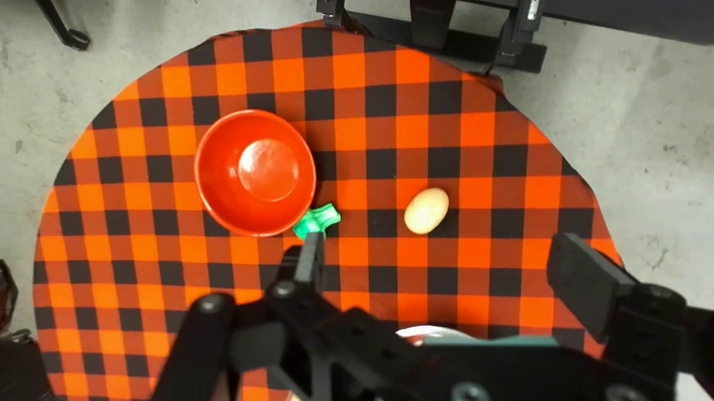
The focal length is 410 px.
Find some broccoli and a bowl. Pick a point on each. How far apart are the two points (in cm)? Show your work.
Broccoli: pixel (316, 219), depth ≈ 54.2 cm
Bowl: pixel (255, 173), depth ≈ 57.0 cm
Offset in the image plane ≈ 10.8 cm
Depth offset = 57.0 − 54.2 = 2.8 cm
Straight-line distance = √(offset in the image plane² + depth offset²) = √(10.8² + 2.8²) = 11.2 cm
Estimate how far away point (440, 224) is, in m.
0.540
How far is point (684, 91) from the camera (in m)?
1.099
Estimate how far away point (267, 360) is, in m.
0.115
